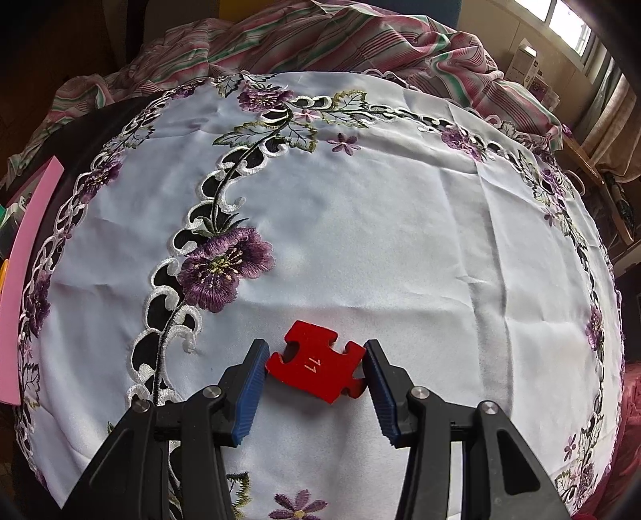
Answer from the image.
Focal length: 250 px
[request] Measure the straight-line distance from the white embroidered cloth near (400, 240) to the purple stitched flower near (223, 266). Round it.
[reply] 12cm
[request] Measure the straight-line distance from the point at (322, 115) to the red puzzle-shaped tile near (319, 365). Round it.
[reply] 23cm
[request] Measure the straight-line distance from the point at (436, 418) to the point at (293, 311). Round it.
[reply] 9cm
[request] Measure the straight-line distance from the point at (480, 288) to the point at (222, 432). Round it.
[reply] 17cm
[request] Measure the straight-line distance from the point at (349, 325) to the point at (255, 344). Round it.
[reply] 5cm
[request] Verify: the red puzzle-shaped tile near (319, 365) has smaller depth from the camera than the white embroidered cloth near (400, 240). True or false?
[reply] true
